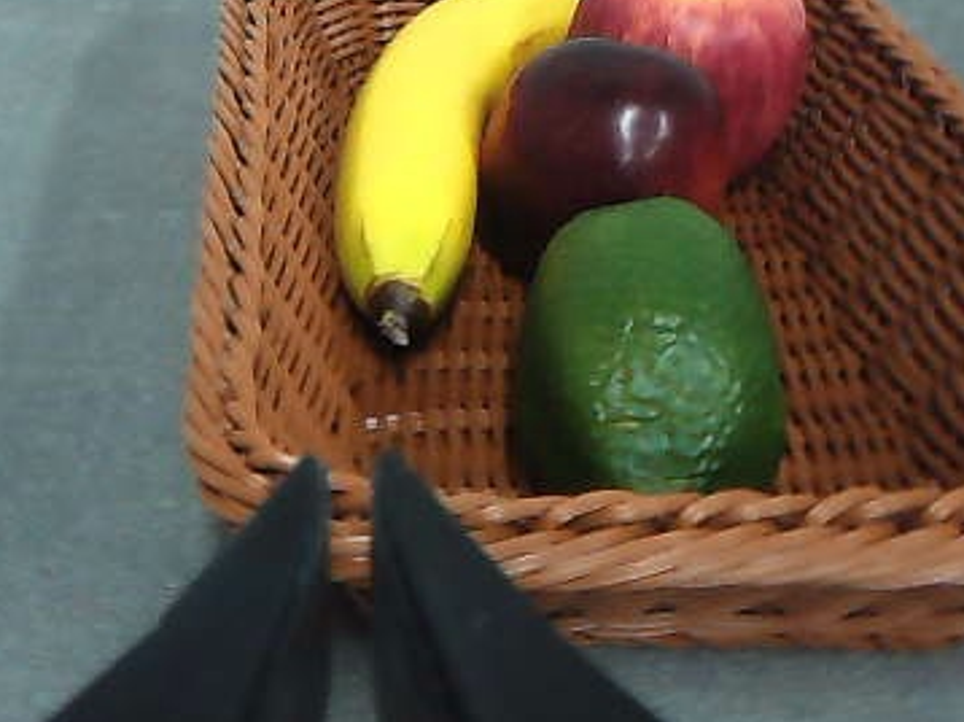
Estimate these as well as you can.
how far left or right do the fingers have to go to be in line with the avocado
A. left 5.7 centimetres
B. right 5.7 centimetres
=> B.
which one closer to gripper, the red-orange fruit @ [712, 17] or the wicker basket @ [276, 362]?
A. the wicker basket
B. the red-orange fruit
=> A.
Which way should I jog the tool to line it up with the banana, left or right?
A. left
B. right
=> B.
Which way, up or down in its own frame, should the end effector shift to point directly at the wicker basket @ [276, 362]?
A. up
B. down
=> B.
